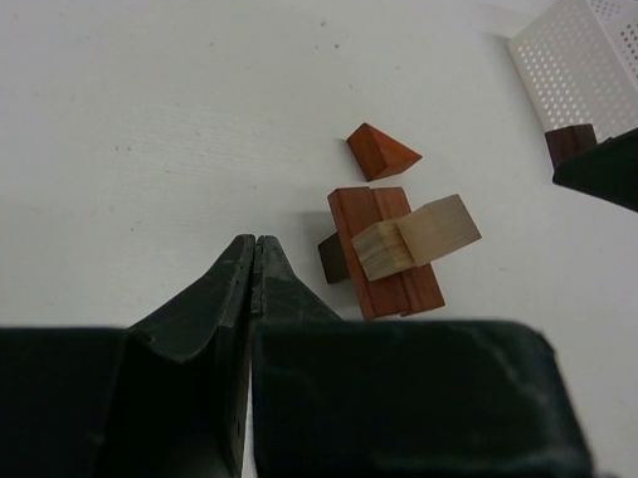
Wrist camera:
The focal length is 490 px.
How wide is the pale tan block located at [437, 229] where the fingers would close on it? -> 3.8cm.
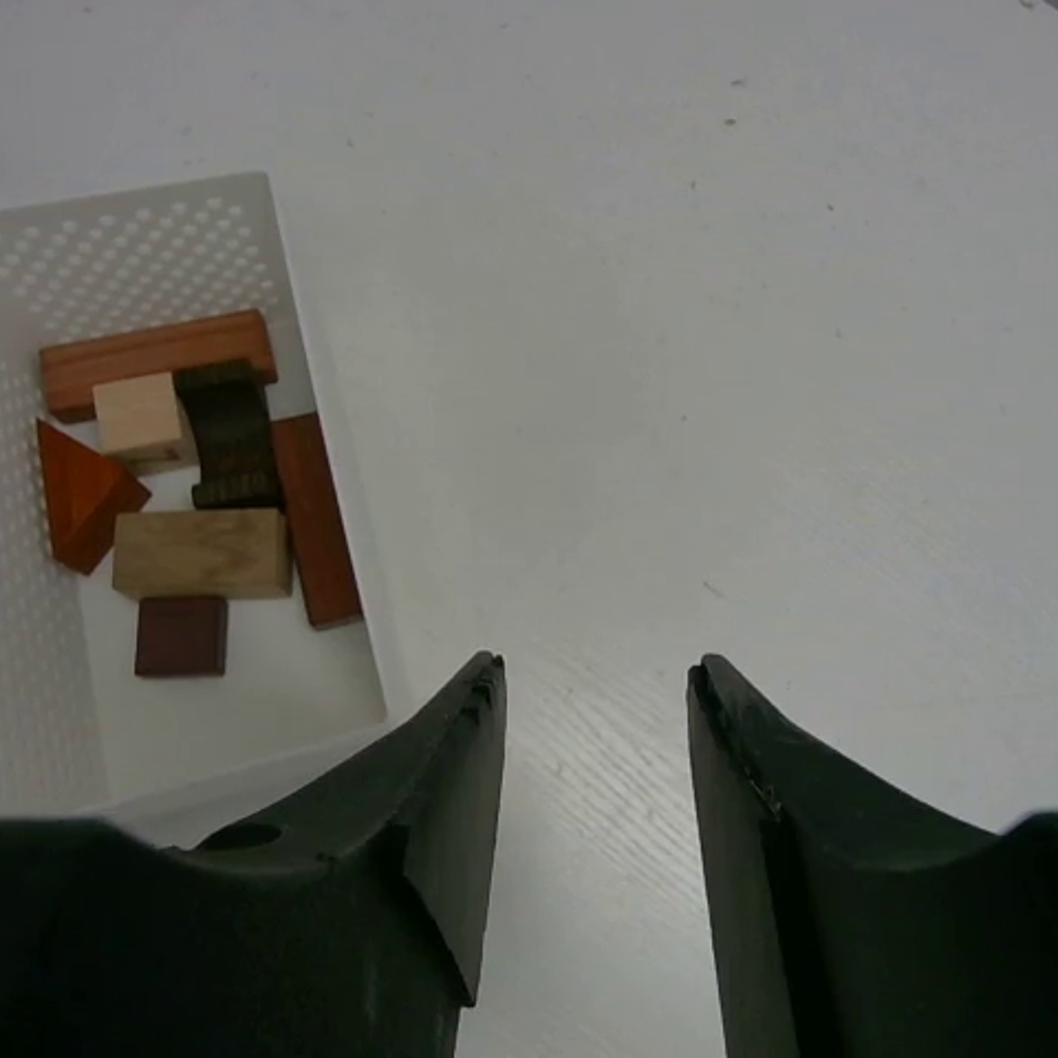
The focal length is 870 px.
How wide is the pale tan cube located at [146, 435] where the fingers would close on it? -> 3.1cm.
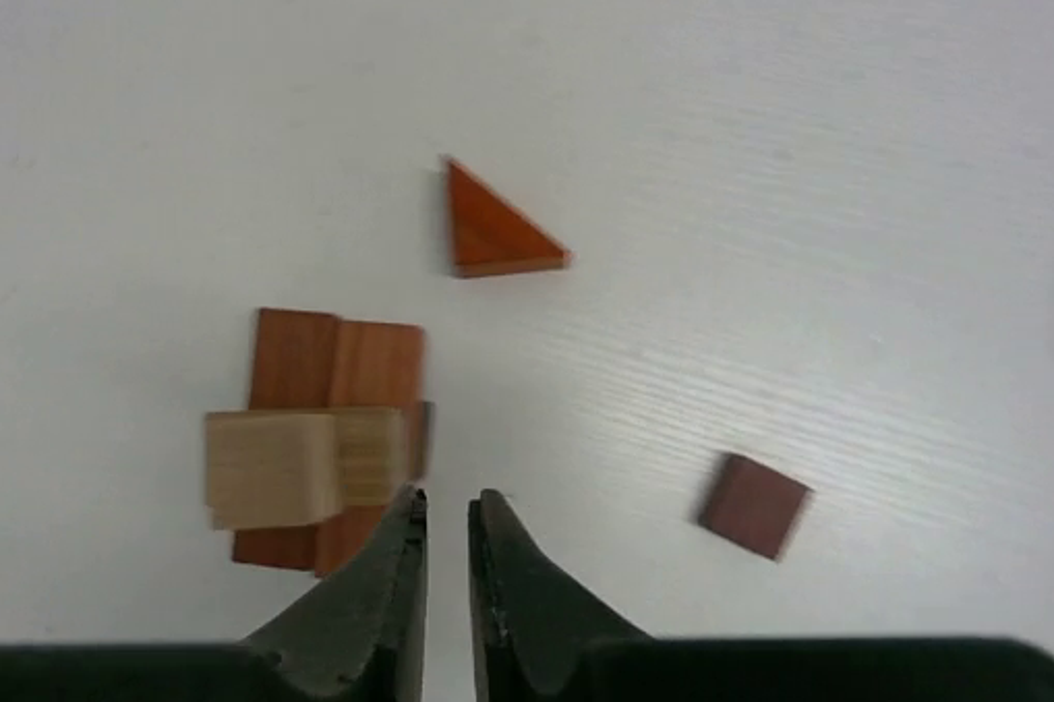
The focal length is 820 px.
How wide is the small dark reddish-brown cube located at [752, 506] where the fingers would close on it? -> 2.9cm.
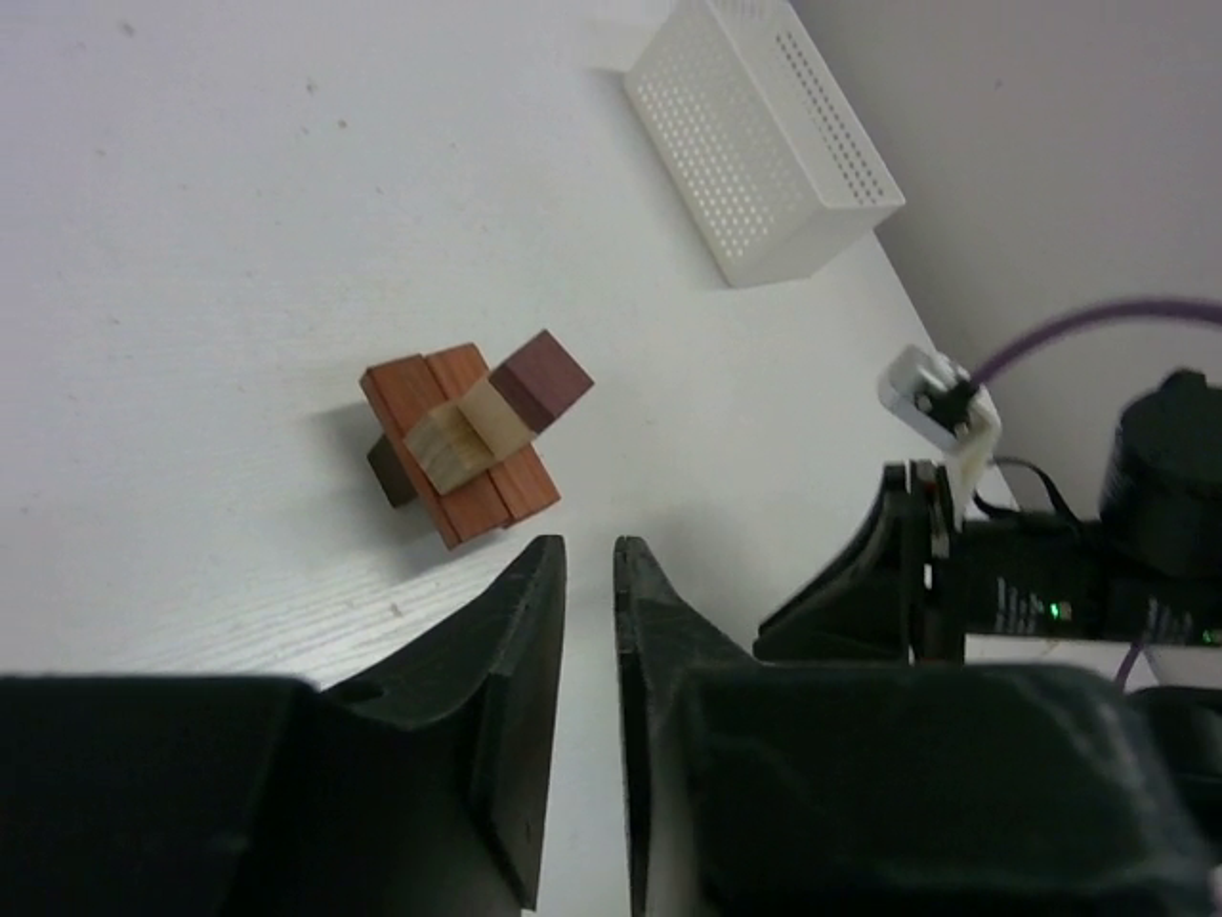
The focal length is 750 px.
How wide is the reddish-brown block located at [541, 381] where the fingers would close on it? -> 2.9cm.
